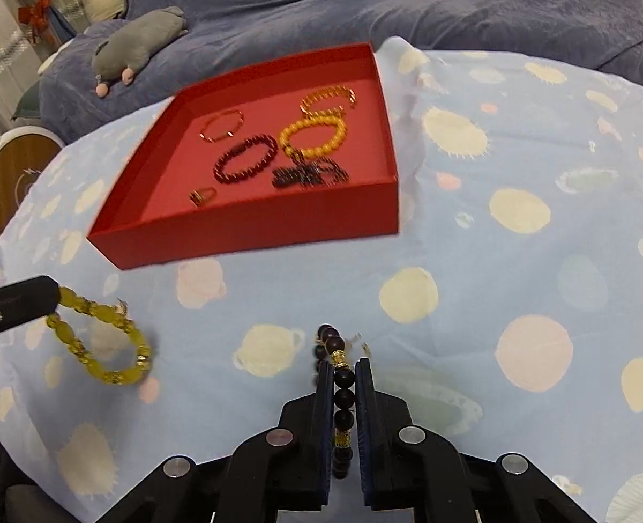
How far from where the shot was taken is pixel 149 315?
0.226 m

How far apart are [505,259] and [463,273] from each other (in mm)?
31

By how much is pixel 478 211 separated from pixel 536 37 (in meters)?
0.810

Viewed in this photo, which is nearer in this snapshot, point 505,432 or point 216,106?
point 505,432

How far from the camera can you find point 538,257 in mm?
180

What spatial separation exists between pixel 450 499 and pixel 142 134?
53.4 centimetres

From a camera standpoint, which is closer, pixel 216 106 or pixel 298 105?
pixel 298 105

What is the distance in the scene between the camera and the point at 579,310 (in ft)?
0.504

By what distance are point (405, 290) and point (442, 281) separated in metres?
0.023

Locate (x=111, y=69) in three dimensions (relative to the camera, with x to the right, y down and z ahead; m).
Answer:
(-0.738, -0.684, 0.845)

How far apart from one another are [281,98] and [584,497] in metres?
0.448

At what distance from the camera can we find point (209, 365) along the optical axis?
0.192 m

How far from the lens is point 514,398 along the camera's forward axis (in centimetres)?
13.9

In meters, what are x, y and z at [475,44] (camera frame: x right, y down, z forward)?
(0.378, -0.572, 0.657)

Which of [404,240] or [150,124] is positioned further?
[150,124]

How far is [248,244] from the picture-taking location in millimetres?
226

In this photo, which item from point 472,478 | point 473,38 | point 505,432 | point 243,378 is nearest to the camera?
point 472,478

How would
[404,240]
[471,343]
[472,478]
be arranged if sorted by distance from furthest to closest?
[404,240], [471,343], [472,478]

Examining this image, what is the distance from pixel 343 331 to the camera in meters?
0.185

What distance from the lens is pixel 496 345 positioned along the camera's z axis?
15.8 cm

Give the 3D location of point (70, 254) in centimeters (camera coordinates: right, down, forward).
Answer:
(-29.4, -1.6, 30.7)

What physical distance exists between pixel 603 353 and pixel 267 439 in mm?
187

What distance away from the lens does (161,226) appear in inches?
8.27
